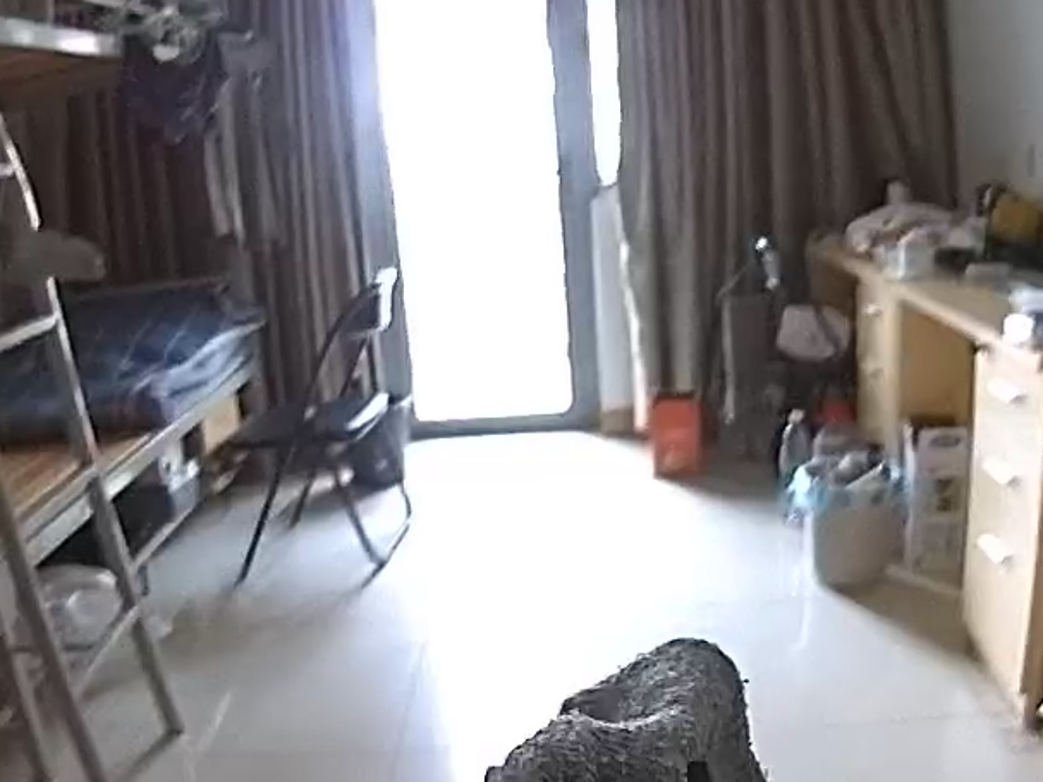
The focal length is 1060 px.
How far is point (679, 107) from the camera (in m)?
3.41
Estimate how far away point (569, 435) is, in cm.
384.8
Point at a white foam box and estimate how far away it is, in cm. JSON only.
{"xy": [942, 452], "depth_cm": 247.4}
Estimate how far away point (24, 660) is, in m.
1.83
